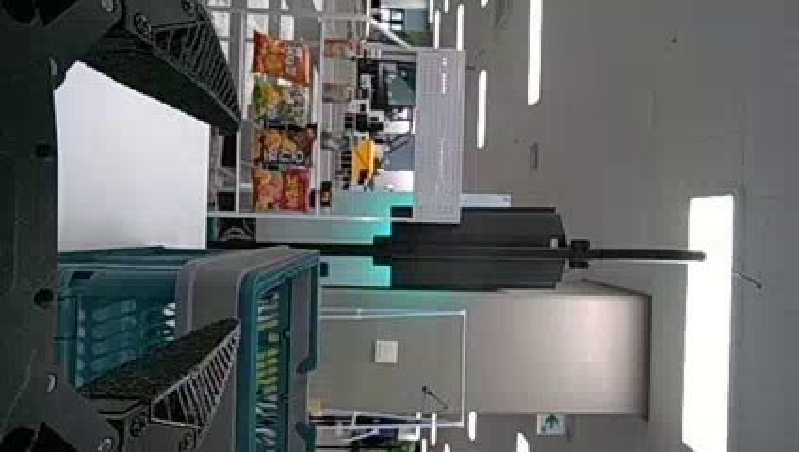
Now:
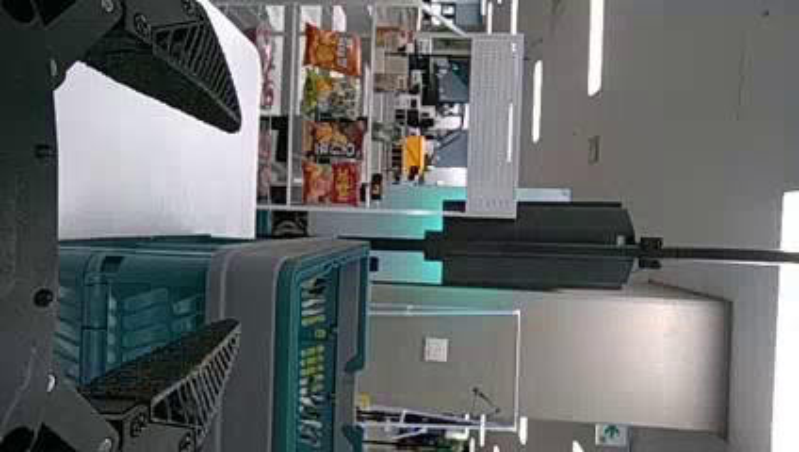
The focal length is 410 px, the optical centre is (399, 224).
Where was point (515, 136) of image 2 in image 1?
[459, 145]
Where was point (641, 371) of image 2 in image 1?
[575, 363]
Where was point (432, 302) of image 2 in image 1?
[380, 305]
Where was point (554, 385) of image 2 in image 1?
[498, 380]
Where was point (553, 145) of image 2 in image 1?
[496, 152]
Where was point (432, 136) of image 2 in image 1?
[381, 140]
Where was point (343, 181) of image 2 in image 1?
[293, 188]
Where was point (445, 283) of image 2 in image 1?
[394, 286]
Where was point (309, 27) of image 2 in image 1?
[258, 34]
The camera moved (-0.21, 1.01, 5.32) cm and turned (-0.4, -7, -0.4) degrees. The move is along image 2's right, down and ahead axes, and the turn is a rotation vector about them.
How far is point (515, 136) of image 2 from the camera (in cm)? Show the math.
Match in image 1: (459, 145)
Lens distortion: small
Corrected for the turn = (459, 145) rotated by (0.4, 7, 0.4) degrees = (512, 141)
Disparity in y = 141 - 136 = 5 px, too small to triangulate
Depth ≈ 156.2 cm
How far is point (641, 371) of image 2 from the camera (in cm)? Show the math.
Match in image 1: (575, 363)
Lens distortion: small
Corrected for the turn = (575, 363) rotated by (0.4, 7, 0.4) degrees = (636, 370)
Disparity in x = 636 - 641 = -5 px, too small to triangulate
Depth ≈ 217.4 cm
